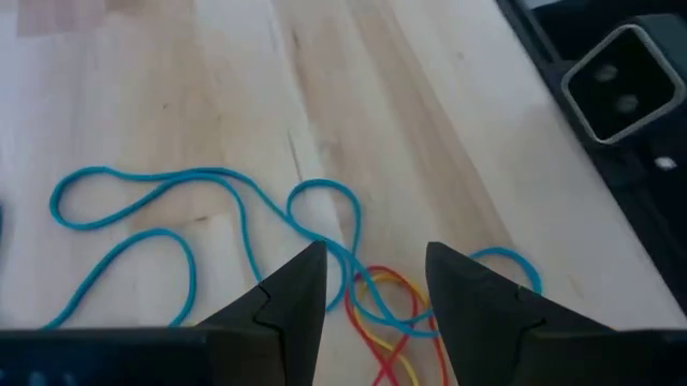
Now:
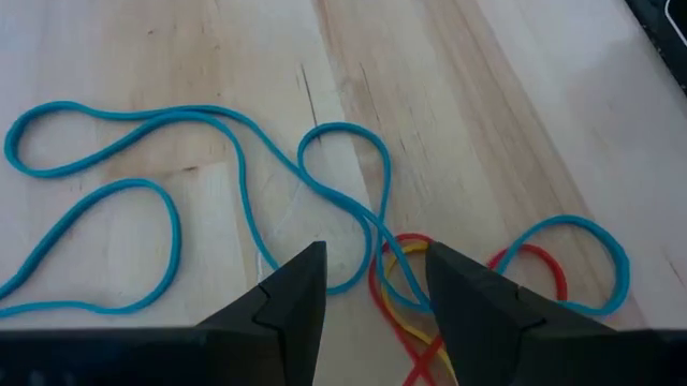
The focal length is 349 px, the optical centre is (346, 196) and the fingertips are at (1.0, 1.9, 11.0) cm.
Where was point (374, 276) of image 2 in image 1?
[348, 300]
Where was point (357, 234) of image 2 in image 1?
[335, 268]
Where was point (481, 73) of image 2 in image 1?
[431, 136]
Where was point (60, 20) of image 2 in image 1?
[90, 97]
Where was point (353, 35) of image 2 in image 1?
[329, 107]
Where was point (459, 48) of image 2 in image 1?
[413, 116]
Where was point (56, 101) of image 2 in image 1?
[91, 166]
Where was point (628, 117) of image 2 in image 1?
[543, 167]
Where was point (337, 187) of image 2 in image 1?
[318, 230]
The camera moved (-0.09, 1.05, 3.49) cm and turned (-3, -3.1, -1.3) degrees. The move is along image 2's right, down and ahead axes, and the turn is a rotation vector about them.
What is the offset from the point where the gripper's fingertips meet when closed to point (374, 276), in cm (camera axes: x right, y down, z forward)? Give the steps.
Same point in image 1: (348, 300)
Lens distortion: small
Without the rotation = (348, 300) rotated by (3, 3.1, 1.3) degrees = (365, 281)
Disparity in x = 365 - 374 = -9 px, too small to triangulate
Estimated depth ≈ 11.3 cm
Right of the camera = (x - centre x) × depth / focal length = (374 - 346) × 11.3 / 349 = 0.9 cm
Down from the camera = (y - centre y) × depth / focal length = (276 - 196) × 11.3 / 349 = 2.6 cm
Offset = (right, down, depth) - fingertips = (0.9, 2.6, 11.3) - (1.0, 1.9, 11.0) = (-0.1, 0.7, 0.3) cm
Would closing now pinch that exact spot? yes
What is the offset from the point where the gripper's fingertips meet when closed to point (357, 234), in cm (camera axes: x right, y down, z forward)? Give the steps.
Same point in image 1: (335, 268)
Lens distortion: small
Without the rotation = (335, 268) rotated by (3, 3.1, 1.3) degrees = (352, 249)
Disparity in y = 249 - 234 = 15 px
Pixels from centre = 249 - 196 = 53 px
Depth = (focal length × move down - pixels from centre × move ahead) / disparity = (349 × 1.05 - 53 × 3.49) / 15 = (366.45 - 184.97) / 15 = 181.48 / 15 = 12.1 cm
Right of the camera = (x - centre x) × depth / focal length = (357 - 346) × 12.1 / 349 = 0.4 cm
Down from the camera = (y - centre y) × depth / focal length = (234 - 196) × 12.1 / 349 = 1.3 cm
Offset = (right, down, depth) - fingertips = (0.4, 1.3, 12.1) - (1.0, 1.9, 11.0) = (-0.6, -0.6, 1.1) cm
Would closing now pinch that exact spot? maybe
